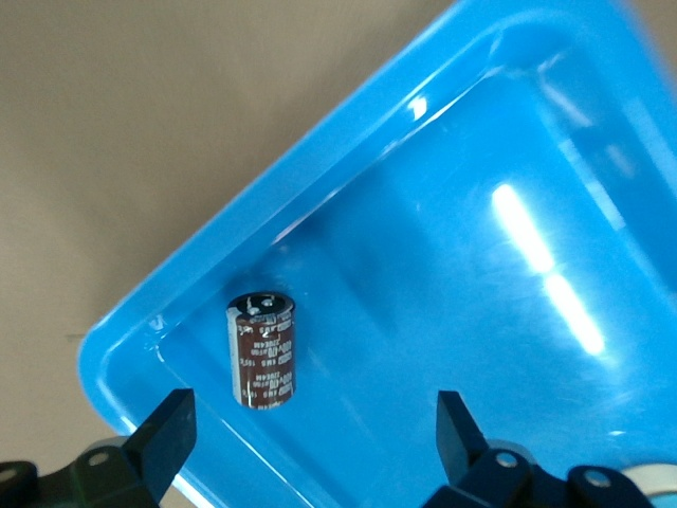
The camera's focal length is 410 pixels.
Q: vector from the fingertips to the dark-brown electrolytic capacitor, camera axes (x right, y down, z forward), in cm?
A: -2.4, -2.3, 1.0
